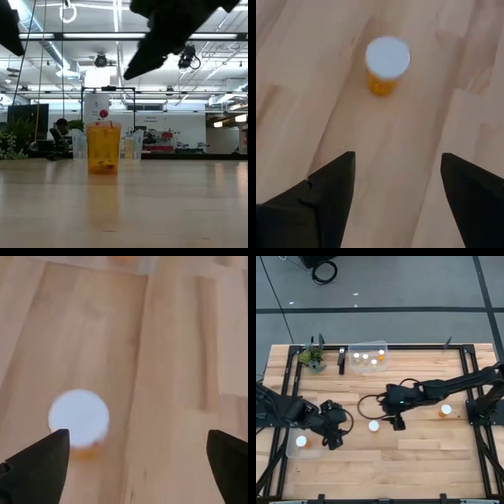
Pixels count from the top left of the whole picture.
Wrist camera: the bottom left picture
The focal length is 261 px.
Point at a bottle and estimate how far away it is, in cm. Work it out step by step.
Position in the image: (79, 421)
Edge pixels: (59, 395), (101, 442)
Span in the image = sqrt((101 - 59)**2 + (442 - 395)**2) = 63 px
Physical span ~ 4.8 cm
Distance = focal length * physical span / span in the image = 261 * 4.8 / 63 = 19.9 cm
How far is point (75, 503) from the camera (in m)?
0.231
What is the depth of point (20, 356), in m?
0.288
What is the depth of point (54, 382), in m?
0.277
